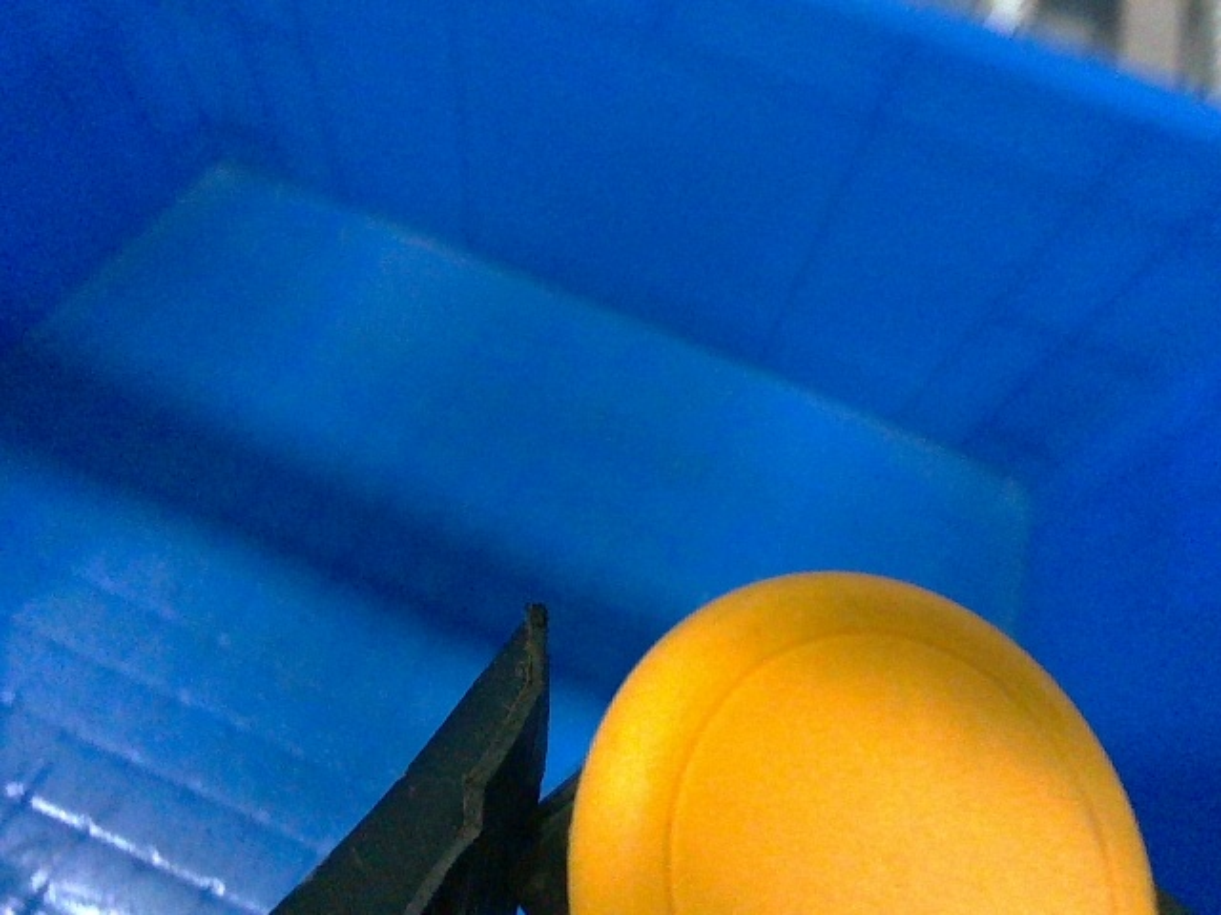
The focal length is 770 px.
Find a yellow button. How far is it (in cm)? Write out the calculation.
Position in the image: (836, 744)
Edge pixels: (594, 744), (1097, 744)
Size in the image = 1097 - 594 = 503 px
Actual size: about 4.3 cm
Depth = focal length * actual size / size in the image = 770 * 4.3 / 503 = 6.6 cm
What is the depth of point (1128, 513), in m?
0.26
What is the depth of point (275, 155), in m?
0.34
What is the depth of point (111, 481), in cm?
28.4
